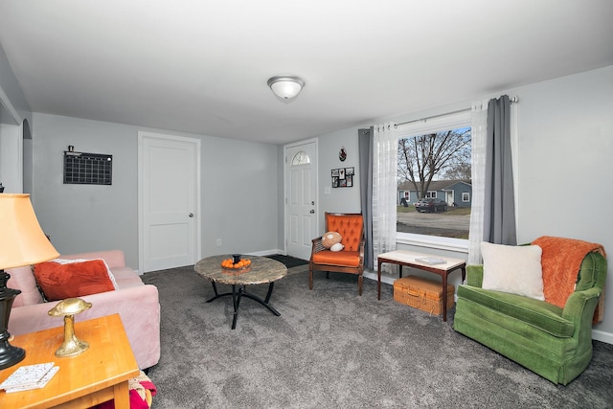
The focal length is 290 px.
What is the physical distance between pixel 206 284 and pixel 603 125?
439 cm

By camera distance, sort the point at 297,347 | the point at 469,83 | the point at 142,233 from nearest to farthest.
the point at 297,347, the point at 469,83, the point at 142,233

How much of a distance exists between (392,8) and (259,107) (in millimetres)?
2092

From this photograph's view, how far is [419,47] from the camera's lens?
207 cm

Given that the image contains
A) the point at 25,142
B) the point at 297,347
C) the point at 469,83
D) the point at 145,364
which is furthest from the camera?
the point at 25,142

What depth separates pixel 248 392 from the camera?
180 cm

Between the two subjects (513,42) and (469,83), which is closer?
(513,42)

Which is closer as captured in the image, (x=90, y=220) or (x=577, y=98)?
(x=577, y=98)

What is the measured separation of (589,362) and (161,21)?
12.0 ft

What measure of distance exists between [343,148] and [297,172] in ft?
3.93

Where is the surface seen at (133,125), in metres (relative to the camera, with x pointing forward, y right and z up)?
(4.30, -2.54, 1.16)

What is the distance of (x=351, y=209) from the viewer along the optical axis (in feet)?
14.6

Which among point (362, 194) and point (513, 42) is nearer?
point (513, 42)

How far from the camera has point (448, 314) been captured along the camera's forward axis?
2932mm

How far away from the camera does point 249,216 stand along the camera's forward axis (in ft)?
18.4

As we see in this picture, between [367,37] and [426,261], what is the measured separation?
2.16 metres

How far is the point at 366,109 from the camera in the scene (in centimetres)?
357

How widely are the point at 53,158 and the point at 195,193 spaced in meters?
1.87

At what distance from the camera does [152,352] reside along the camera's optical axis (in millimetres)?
1984

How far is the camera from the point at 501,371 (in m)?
2.00

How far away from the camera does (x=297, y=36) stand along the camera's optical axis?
1924 millimetres

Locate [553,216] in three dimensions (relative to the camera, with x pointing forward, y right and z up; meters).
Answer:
(2.63, 2.22, -0.11)

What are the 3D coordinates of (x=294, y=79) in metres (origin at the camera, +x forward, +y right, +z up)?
(2.56, -0.10, 1.09)
